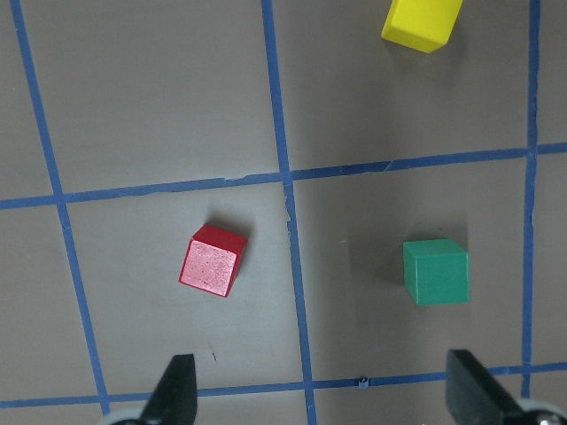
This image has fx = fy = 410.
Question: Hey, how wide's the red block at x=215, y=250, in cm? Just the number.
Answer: 4.9

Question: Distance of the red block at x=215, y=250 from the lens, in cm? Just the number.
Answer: 37.8

